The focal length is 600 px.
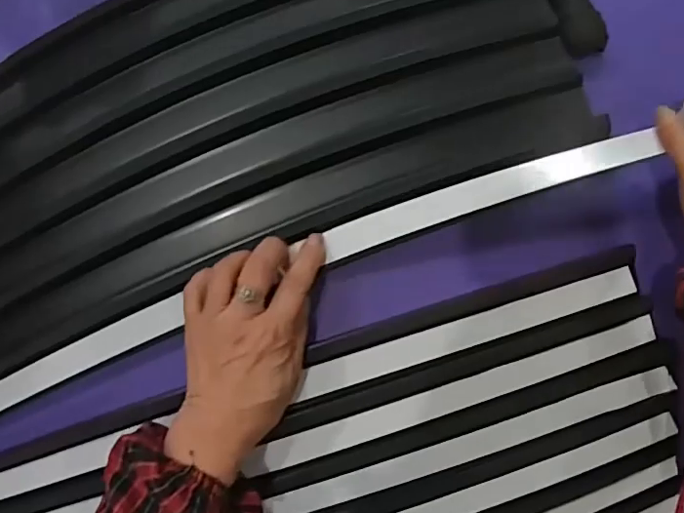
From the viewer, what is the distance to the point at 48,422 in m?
0.40

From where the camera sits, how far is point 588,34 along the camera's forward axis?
1.246ft

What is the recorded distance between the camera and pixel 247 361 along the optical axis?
0.35m

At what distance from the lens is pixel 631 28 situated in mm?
384

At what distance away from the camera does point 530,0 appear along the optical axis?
0.38m

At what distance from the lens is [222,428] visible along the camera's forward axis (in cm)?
33.8

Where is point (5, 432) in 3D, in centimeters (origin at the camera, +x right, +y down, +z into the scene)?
(-27.3, 12.2, 40.4)

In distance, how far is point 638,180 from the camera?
0.40 meters

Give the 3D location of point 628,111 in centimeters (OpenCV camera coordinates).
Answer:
(19.6, -10.8, 38.3)

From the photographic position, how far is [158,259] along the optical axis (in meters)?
0.38

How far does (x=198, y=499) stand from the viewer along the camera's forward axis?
1.030ft
